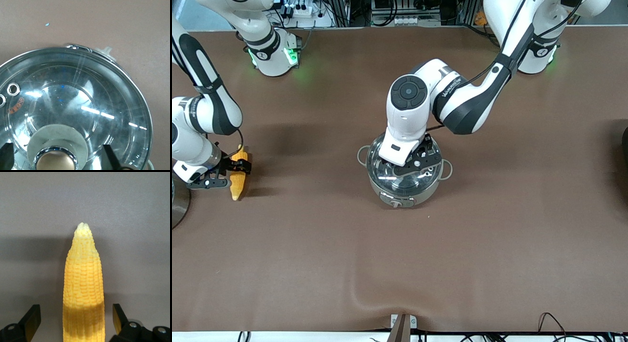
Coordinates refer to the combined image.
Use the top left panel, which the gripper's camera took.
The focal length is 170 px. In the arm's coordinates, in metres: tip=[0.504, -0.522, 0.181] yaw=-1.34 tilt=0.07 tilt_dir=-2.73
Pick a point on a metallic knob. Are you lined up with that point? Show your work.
Metallic knob: at (56, 166)
Spot straight below the gripper: (57, 154)
Error right in the picture: about -0.001 m
Error up in the picture: about -0.008 m
Picture right, in the arm's axes = (cos(yaw), sin(yaw)) = (cos(-1.34), sin(-1.34)) = (0.229, -0.973)
Picture up, in the arm's axes = (-sin(yaw), cos(yaw)) = (0.973, 0.229)
Move = error right * picture right + error up * picture up = -0.001 * (0.229, -0.973) + (-0.008) * (0.973, 0.229) = (-0.008, -0.001) m
Goal = tip + move = (0.504, -0.522) + (-0.008, -0.001) = (0.496, -0.523) m
Distance to move = sqrt((-0.008)^2 + (-0.001)^2) = 0.008 m
Lined up (within 0.02 m)? 0.008 < 0.02, so yes
